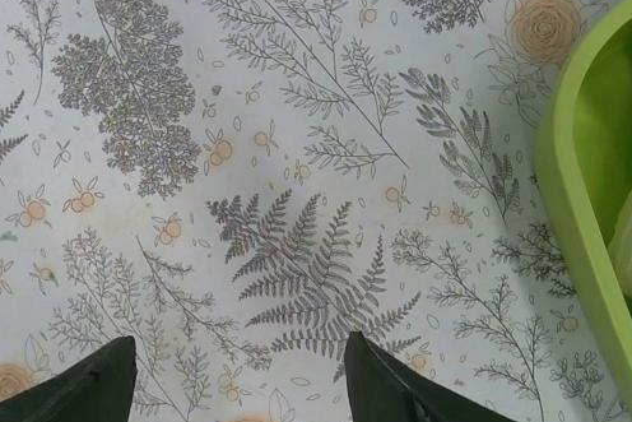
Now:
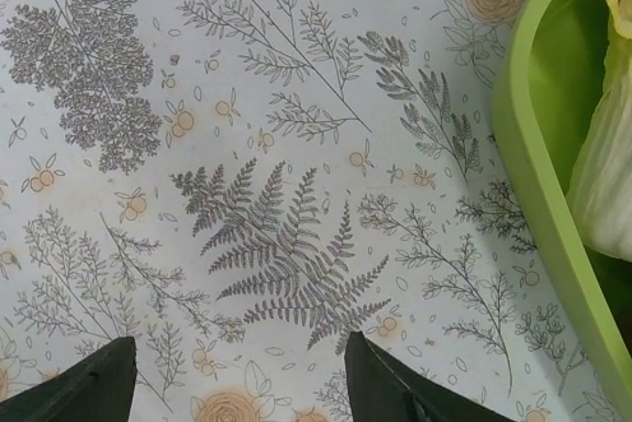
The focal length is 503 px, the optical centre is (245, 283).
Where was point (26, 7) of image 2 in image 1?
[77, 36]
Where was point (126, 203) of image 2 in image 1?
[162, 227]
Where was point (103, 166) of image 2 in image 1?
[142, 190]
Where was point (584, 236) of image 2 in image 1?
[626, 284]
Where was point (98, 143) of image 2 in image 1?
[138, 168]
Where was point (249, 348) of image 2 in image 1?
[274, 377]
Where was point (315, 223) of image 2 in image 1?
[347, 256]
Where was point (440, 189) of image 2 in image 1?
[477, 228]
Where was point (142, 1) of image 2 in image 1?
[187, 33]
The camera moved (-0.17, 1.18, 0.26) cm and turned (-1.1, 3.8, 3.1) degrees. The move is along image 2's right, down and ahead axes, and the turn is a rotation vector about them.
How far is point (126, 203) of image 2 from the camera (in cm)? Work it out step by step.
Same point in image 1: (162, 227)
Lens distortion: small
Corrected for the turn = (162, 227) rotated by (1.1, -3.8, -3.1) degrees = (124, 222)
Parallax in y = 222 - 203 = 19 px
Pixels from centre = 222 - 283 = -61 px
Depth = (focal length * move down - pixels from centre * move ahead) / parallax = (503 * 1.18 - (-61) * 0.26) / 19 = (593.54 - (-15.86)) / 19 = 609.4 / 19 = 32.1 cm
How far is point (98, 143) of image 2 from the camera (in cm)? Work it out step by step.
Same point in image 1: (138, 168)
Lens distortion: small
Corrected for the turn = (138, 168) rotated by (1.1, -3.8, -3.1) degrees = (96, 163)
Parallax in y = 163 - 143 = 20 px
Pixels from centre = 163 - 283 = -120 px
Depth = (focal length * move down - pixels from centre * move ahead) / parallax = (503 * 1.18 - (-120) * 0.26) / 20 = (593.54 - (-31.2)) / 20 = 624.74 / 20 = 31.2 cm
